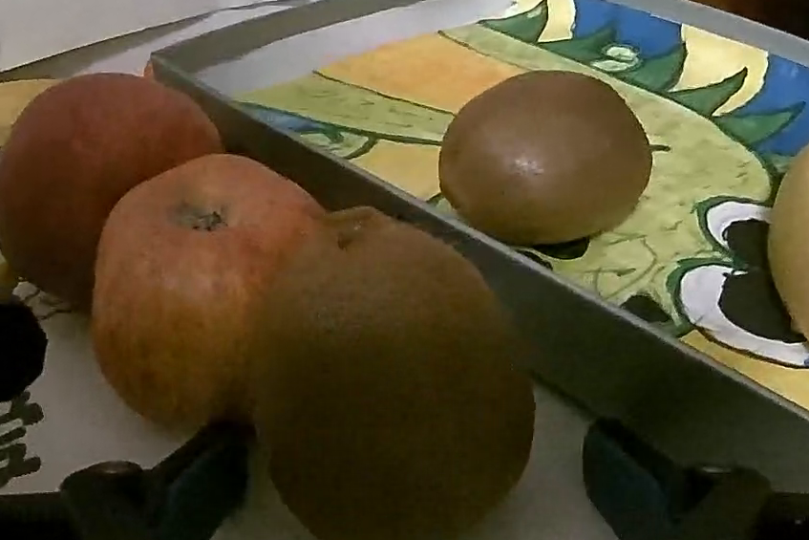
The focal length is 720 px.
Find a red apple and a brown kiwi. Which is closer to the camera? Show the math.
Red apple: at (197, 243), depth ≈ 14.9 cm
Brown kiwi: at (393, 394), depth ≈ 11.0 cm
Compare the depths: 11.0 < 14.9
Answer: brown kiwi
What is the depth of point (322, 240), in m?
0.122
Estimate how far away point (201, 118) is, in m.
0.197
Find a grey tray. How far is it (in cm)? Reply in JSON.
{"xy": [610, 363], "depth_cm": 15.4}
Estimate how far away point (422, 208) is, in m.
0.180
